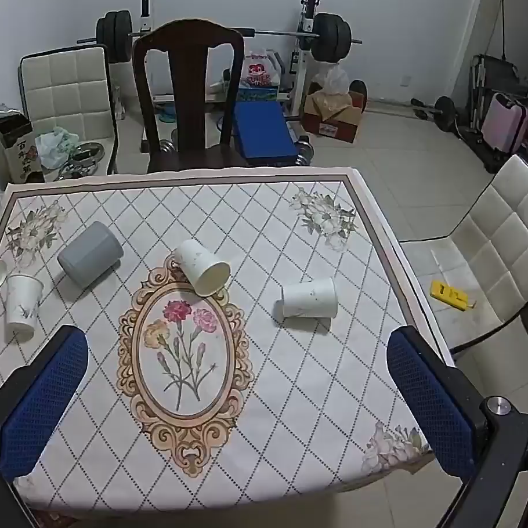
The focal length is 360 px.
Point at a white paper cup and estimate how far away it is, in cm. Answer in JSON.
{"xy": [209, 272], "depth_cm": 58.4}
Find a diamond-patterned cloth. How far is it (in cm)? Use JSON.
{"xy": [325, 416], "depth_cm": 47.7}
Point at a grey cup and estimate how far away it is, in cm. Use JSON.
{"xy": [96, 249], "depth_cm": 58.6}
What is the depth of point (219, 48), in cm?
211.0
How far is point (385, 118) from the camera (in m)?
2.649
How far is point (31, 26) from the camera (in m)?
1.257
